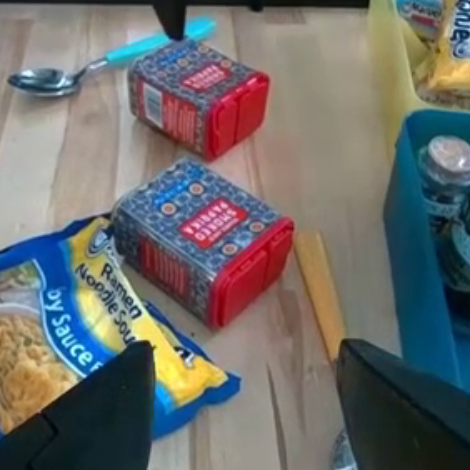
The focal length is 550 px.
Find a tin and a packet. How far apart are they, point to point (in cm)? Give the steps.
Tin: at (200, 237), depth ≈ 28.9 cm
Packet: at (40, 314), depth ≈ 27.3 cm
Difference in the image plane ≈ 9.0 cm
Depth difference = 28.9 − 27.3 = 1.6 cm
Straight-line distance = √(difference in the image plane² + depth difference²) = √(9.0² + 1.6²) = 9.1 cm
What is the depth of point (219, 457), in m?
0.263
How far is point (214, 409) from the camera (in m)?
0.278
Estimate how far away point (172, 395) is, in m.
0.251
